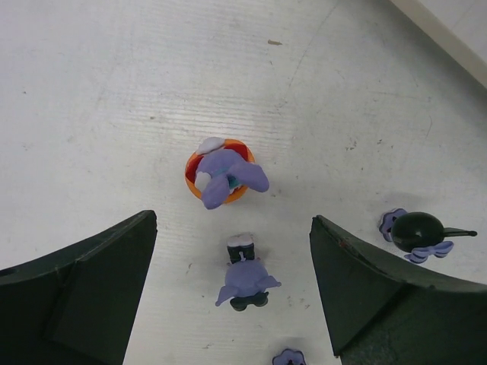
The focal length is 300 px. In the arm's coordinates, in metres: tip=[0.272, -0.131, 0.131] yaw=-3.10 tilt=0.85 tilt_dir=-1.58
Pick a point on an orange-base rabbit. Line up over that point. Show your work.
Orange-base rabbit: pixel (221, 175)
Going straight down, the gripper lands at: (230, 200)
Error right in the image ≈ -0.005 m
Error up in the image ≈ 0.022 m
Image right, in the arm's axes = (cos(yaw), sin(yaw)) = (cos(-3.10), sin(-3.10)) = (-0.999, -0.042)
Image up, in the arm's axes = (-sin(yaw), cos(yaw)) = (0.042, -0.999)
Move = error right × image right + error up × image up = -0.005 × (-0.999, -0.042) + 0.022 × (0.042, -0.999) = (0.006, -0.022) m
New position = tip + move = (0.272, -0.131) + (0.006, -0.022) = (0.278, -0.153) m
Distance to move = √(0.006² + (-0.022)²) = 0.023 m
Lined up before moving (within 0.02 m)? 0.023 ≥ 0.02, so no
